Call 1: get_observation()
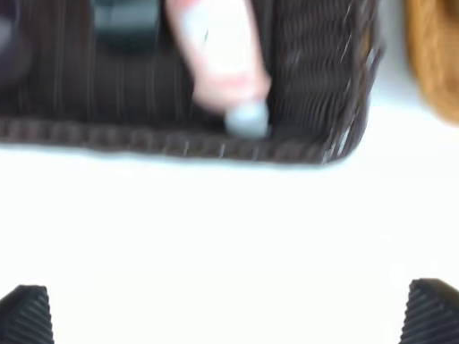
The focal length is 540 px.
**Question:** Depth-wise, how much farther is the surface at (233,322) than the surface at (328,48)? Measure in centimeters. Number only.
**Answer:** 5.4

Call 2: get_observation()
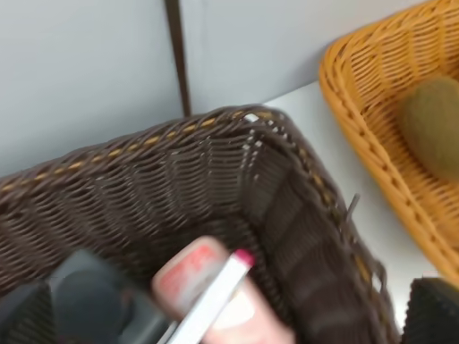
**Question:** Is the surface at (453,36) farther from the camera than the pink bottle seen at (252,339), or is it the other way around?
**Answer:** surface at (453,36)

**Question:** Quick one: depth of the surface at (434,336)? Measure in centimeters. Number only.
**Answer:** 10.3

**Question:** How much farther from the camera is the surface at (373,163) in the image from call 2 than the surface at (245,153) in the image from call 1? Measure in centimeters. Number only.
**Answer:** 5.1

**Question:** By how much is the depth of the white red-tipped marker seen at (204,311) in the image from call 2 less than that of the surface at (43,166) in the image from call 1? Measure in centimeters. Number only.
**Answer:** 5.4

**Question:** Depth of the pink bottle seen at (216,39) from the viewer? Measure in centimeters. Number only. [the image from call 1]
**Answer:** 34.8

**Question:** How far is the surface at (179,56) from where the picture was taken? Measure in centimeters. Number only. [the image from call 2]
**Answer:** 35.5

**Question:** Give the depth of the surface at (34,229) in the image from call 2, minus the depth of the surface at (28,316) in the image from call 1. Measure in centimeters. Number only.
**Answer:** 24.0

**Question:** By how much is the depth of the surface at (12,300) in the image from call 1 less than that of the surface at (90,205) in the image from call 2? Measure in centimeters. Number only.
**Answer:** 23.8

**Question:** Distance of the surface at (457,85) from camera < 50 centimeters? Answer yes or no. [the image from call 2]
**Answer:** Yes.

